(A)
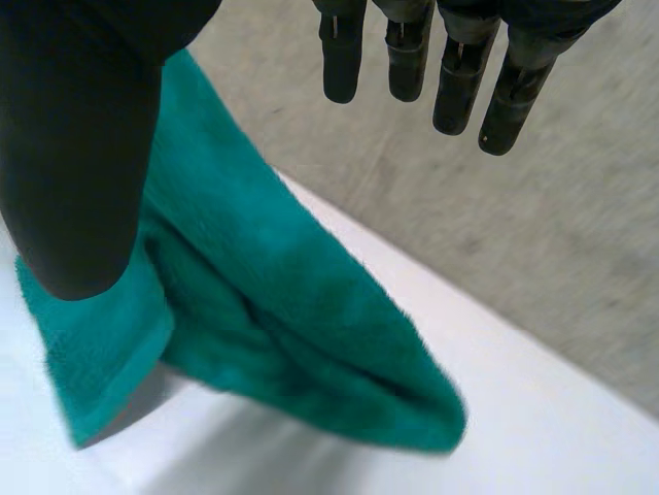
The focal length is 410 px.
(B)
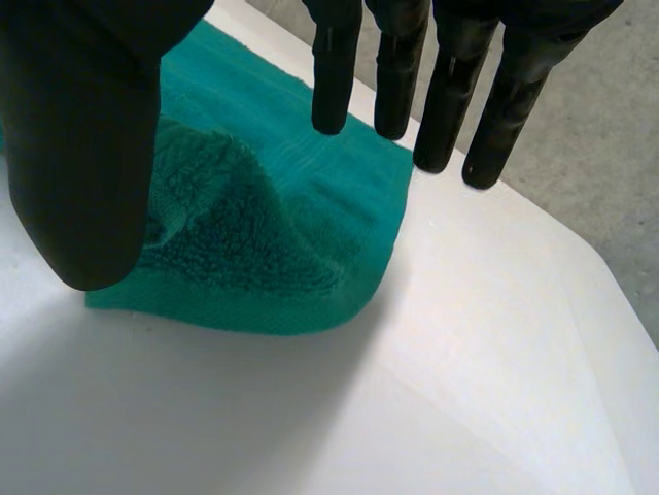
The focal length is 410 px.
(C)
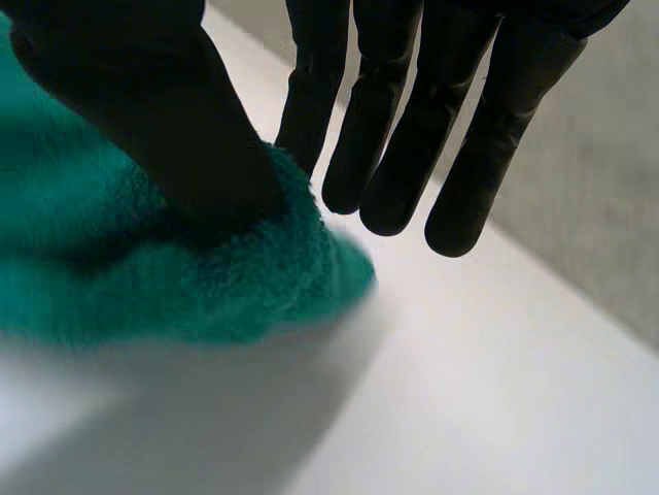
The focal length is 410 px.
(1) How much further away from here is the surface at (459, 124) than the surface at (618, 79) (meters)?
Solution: 0.098 m
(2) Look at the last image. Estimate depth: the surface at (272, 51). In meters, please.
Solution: 0.706 m
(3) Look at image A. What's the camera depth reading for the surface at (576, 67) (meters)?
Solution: 0.524 m
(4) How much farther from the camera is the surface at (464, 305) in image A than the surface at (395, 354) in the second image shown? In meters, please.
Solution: 0.432 m
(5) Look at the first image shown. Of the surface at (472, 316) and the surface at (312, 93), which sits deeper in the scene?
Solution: The surface at (312, 93)
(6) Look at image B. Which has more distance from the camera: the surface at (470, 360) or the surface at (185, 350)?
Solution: The surface at (470, 360)
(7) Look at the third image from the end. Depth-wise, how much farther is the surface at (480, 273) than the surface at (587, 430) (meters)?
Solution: 0.153 m
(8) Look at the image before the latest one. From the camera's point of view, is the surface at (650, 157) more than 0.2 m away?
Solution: Yes
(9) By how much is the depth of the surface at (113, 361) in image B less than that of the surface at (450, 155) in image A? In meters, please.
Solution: 0.503 m
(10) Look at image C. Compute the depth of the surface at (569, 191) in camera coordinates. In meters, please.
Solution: 0.555 m
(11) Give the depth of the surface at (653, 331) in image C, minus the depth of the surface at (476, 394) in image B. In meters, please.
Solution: 0.359 m
